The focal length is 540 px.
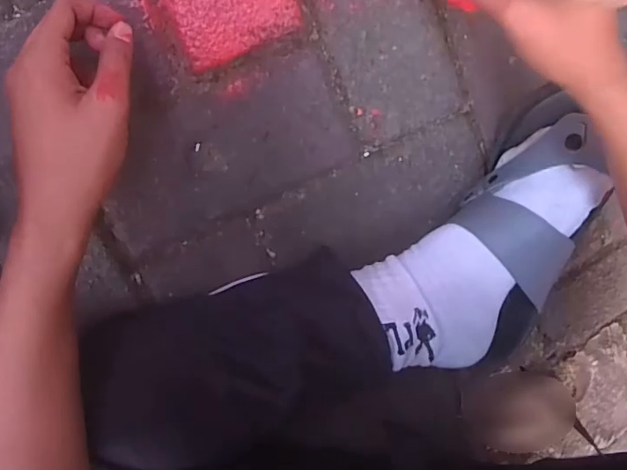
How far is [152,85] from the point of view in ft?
1.246

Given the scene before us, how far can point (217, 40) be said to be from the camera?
1.227 feet

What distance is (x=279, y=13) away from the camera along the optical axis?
37.9 centimetres

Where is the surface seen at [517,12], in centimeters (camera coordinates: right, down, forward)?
(11.8, -12.8, 28.0)

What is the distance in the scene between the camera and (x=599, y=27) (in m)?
0.264

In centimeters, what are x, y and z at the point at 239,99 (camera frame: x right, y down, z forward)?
(-5.7, -9.9, 39.7)

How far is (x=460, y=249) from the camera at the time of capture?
0.394 m

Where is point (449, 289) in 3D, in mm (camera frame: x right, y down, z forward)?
(98, 41, 390)

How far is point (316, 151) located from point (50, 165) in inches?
8.55

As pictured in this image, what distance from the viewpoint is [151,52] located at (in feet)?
1.215

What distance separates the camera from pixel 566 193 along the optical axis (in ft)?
1.234

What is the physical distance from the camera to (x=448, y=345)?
1.354ft

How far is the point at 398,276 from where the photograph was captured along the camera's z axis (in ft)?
1.296
